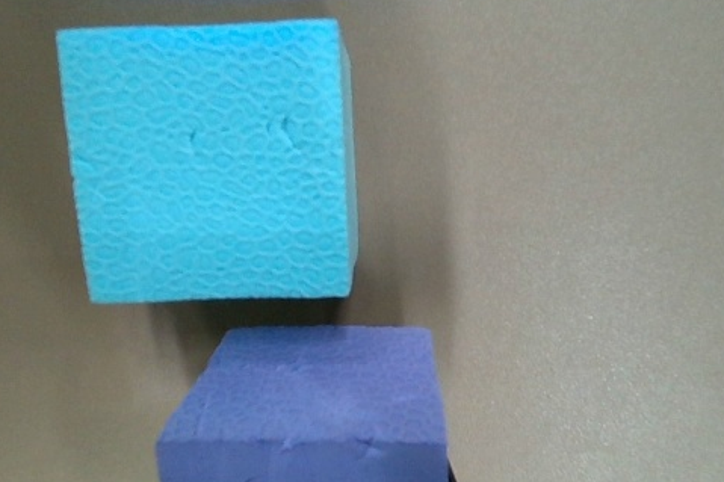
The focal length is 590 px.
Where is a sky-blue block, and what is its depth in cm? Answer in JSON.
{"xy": [212, 150], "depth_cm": 12.5}
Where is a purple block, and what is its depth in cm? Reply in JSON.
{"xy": [303, 449], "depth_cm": 10.9}
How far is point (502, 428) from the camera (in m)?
0.196
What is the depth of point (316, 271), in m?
0.128
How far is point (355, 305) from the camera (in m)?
0.192
